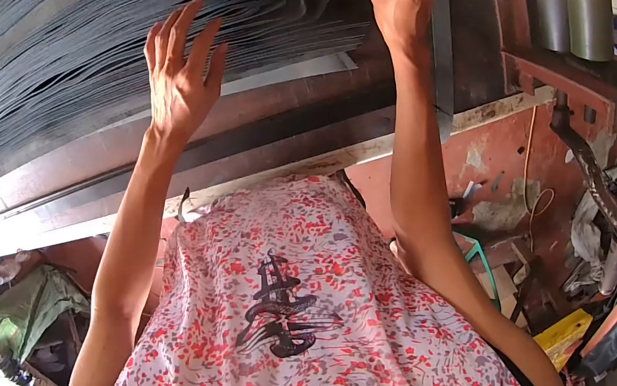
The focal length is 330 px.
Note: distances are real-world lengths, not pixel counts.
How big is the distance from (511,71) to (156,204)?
1.815 ft

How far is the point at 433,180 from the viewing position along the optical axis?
14.56 inches

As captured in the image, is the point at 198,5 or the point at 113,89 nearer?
the point at 198,5

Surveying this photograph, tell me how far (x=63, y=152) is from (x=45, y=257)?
172.6 centimetres

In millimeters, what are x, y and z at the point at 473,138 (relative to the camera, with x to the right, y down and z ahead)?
(791, -234, 1427)

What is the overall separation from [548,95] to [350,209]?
0.443 meters

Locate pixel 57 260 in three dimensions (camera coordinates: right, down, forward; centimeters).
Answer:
(-158.7, 49.5, 165.9)

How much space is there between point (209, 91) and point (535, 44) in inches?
18.34

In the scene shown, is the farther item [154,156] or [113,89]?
[113,89]

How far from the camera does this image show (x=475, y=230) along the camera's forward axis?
69.64 inches

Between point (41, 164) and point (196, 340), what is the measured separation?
0.504 metres

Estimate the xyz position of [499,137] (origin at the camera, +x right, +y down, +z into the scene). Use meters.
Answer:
(0.960, -0.241, 1.439)

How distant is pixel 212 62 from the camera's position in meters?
0.348

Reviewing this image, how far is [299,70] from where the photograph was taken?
1.365 ft

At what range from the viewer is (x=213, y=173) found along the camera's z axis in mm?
494

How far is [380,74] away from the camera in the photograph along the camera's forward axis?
43.6 cm

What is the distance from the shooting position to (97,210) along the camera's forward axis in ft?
1.806

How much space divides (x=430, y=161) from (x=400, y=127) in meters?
0.054

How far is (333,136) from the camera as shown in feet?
1.594

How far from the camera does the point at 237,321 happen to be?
0.247 m
